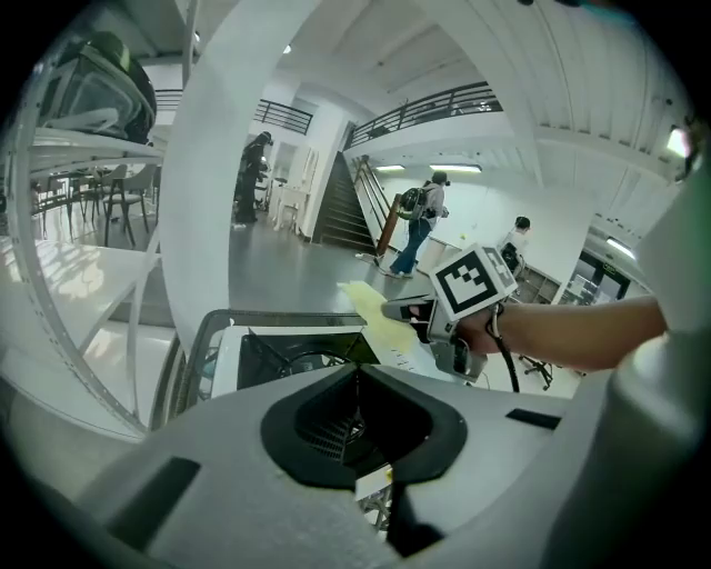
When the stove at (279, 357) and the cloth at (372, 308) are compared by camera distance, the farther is the cloth.
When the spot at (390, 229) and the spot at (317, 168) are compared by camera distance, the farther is the spot at (390, 229).
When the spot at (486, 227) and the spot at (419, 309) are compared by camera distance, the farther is the spot at (486, 227).
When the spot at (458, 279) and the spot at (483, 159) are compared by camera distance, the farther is the spot at (483, 159).
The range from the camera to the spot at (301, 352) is 23.4 cm.
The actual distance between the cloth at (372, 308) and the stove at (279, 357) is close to 17.7 cm.
